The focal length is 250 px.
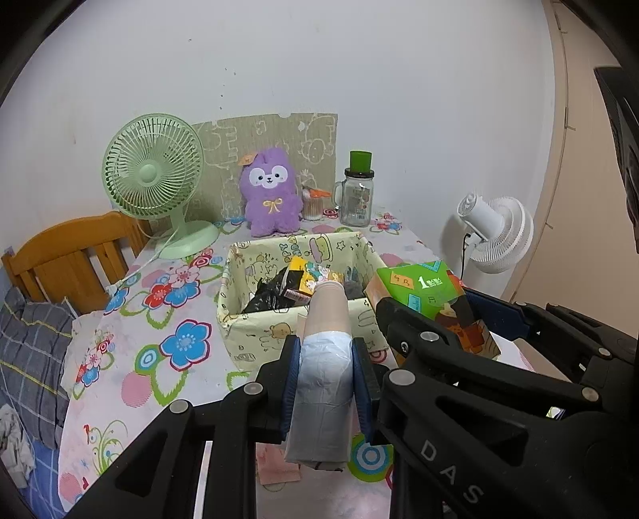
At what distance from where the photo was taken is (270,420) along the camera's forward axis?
6.5 centimetres

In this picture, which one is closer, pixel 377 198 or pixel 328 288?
pixel 328 288

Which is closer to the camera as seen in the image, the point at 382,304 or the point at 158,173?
the point at 382,304

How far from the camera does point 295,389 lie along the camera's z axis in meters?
0.09

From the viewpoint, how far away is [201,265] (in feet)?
1.52

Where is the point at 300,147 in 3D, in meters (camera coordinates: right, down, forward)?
(-0.056, -0.349, 0.582)

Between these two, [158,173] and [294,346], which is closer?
[294,346]

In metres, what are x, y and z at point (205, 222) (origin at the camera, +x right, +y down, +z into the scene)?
(-0.306, -0.148, 0.581)

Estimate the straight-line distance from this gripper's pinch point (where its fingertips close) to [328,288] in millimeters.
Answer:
30

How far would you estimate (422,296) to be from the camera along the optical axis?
12.0 centimetres

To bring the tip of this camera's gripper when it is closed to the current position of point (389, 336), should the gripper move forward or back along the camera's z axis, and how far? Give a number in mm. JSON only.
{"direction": "back", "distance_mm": 27}

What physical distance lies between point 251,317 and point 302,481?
0.557 feet

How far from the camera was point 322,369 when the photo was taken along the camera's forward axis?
0.10 meters

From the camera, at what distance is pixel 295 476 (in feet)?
0.58

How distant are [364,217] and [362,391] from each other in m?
0.55

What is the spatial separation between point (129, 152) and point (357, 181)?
0.49m

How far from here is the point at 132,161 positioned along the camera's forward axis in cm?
30.5

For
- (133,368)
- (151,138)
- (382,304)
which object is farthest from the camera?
(151,138)

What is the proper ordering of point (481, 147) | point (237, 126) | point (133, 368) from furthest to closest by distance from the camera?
point (481, 147)
point (237, 126)
point (133, 368)

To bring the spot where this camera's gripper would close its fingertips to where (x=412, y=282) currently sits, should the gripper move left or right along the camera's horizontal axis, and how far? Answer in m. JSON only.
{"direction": "right", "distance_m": 0.049}

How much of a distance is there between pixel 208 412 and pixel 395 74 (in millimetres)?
786

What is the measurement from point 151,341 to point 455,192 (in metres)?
0.96

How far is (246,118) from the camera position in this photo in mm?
500

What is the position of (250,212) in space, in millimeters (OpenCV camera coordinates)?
(-165, -154, 535)

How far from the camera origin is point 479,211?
0.62 m

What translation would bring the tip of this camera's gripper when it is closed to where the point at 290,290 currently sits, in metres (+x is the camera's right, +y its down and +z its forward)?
(-0.036, -0.022, 0.149)

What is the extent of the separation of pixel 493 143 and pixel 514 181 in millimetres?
250
